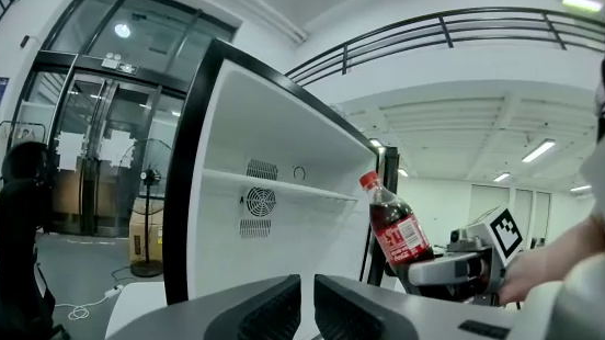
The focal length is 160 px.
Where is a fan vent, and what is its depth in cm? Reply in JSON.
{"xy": [250, 228], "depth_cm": 39.6}
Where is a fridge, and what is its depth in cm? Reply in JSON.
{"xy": [266, 197], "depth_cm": 41.5}
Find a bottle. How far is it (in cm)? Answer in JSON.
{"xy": [398, 233], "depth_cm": 19.5}
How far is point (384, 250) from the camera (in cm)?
21.3
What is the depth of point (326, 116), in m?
0.253
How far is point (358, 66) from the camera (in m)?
2.077
